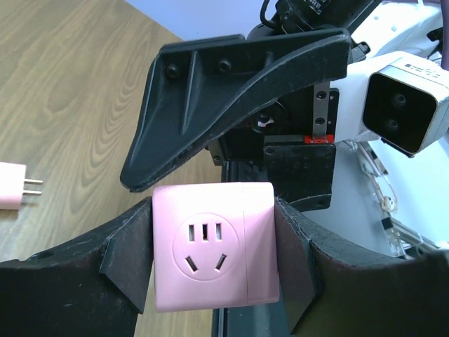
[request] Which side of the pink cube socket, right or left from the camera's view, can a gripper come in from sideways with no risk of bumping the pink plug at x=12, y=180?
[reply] Right
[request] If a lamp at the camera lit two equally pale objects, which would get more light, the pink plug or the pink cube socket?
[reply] The pink cube socket
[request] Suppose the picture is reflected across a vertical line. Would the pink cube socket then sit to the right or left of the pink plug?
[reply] Left
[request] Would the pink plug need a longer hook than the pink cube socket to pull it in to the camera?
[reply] Yes
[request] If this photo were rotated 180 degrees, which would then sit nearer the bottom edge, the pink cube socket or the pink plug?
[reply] The pink plug
